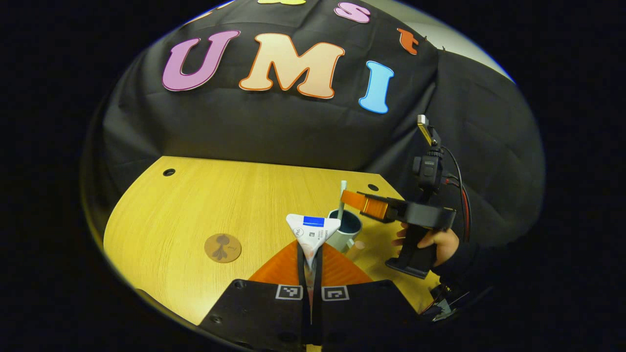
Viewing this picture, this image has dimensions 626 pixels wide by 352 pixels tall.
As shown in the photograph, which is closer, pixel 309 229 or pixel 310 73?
pixel 309 229

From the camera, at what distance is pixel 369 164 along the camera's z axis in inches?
32.17

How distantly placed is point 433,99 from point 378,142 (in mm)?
494

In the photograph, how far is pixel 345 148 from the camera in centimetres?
70.2

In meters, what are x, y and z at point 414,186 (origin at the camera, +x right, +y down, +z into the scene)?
(0.594, 0.052, 0.779)

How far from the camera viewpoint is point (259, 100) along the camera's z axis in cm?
46.2

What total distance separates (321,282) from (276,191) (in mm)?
431

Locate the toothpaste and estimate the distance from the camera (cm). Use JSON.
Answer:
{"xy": [313, 234], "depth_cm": 12.8}

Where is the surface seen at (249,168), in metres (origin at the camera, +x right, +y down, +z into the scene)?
(-0.247, -0.042, 0.565)

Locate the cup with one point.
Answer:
(346,230)

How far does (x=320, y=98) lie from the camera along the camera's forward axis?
20.57 inches

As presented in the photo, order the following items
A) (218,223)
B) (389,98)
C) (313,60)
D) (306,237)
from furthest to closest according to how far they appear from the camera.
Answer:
1. (389,98)
2. (313,60)
3. (218,223)
4. (306,237)

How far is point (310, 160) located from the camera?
27.38 inches

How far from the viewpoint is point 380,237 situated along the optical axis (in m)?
0.408

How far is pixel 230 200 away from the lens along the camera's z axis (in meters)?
0.398

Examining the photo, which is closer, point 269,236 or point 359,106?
point 269,236

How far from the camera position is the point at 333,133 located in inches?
25.06

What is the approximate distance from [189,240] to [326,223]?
321mm

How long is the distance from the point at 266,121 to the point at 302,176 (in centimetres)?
27.7
